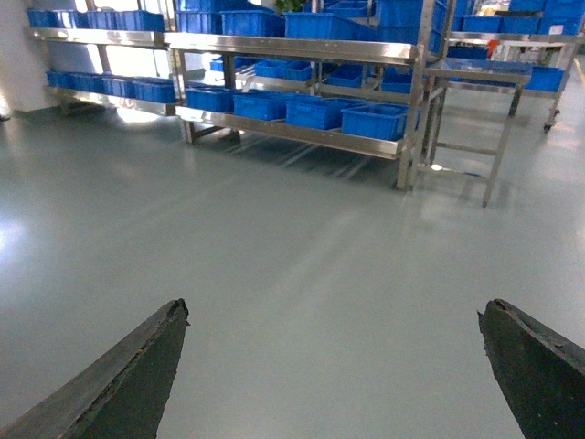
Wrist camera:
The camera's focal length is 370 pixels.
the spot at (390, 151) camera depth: 2.248 meters
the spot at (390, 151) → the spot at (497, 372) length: 2.271 meters
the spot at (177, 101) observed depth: 3.085 meters
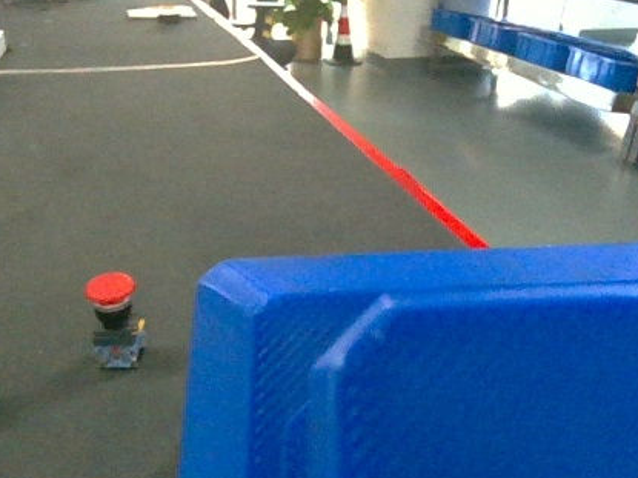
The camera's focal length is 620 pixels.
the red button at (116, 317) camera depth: 0.511 meters
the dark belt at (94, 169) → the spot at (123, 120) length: 0.218 meters
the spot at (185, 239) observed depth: 0.754 meters
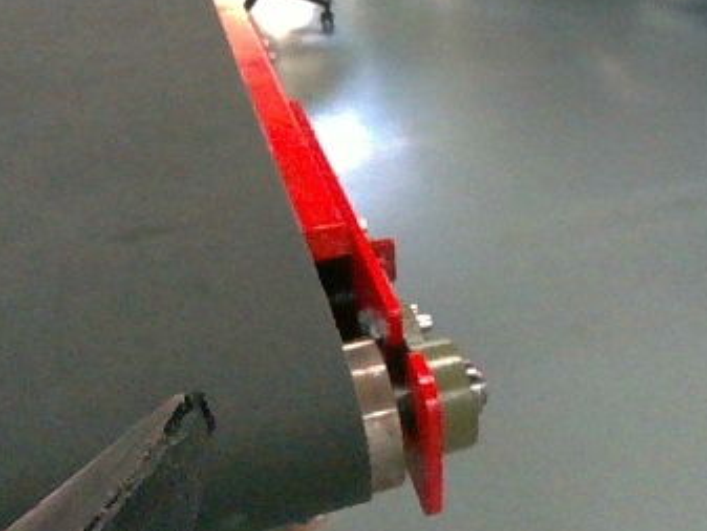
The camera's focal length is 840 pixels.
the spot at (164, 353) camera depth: 0.470 meters
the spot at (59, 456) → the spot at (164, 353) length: 0.075 meters
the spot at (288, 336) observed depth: 0.475 meters
